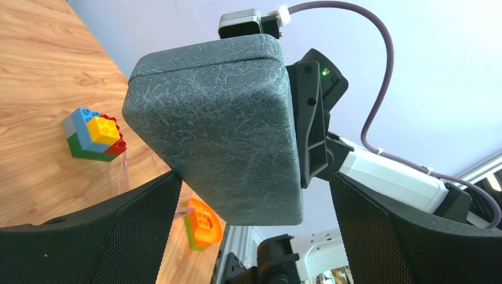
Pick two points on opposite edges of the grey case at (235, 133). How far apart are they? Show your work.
Actual span ≈ 5.9 cm
Endpoints: (147, 144), (294, 127)
Span in the image = sqrt((294 - 147)^2 + (144 - 127)^2) = 148 px
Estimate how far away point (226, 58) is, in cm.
8.9
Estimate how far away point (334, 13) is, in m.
0.61
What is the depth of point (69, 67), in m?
0.46
